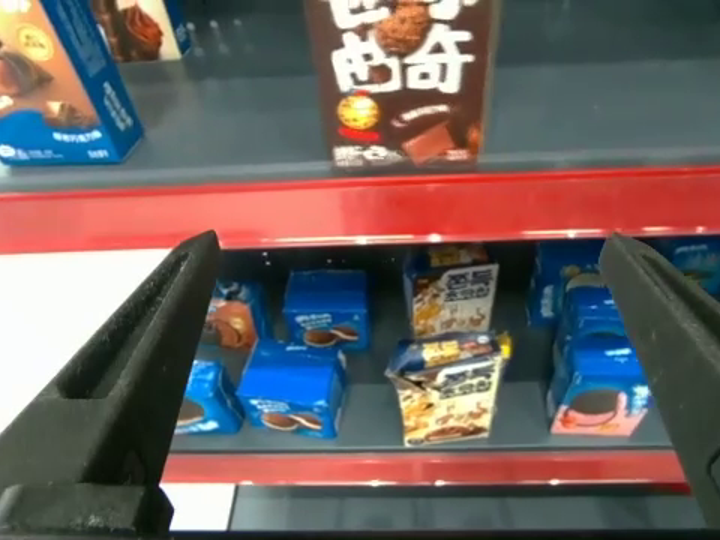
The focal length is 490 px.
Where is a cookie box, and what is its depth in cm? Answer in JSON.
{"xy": [327, 297], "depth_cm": 61.8}
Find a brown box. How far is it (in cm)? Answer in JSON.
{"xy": [404, 51], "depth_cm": 24.2}
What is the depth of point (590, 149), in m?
0.288
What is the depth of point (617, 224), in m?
0.292
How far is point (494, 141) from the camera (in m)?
0.298
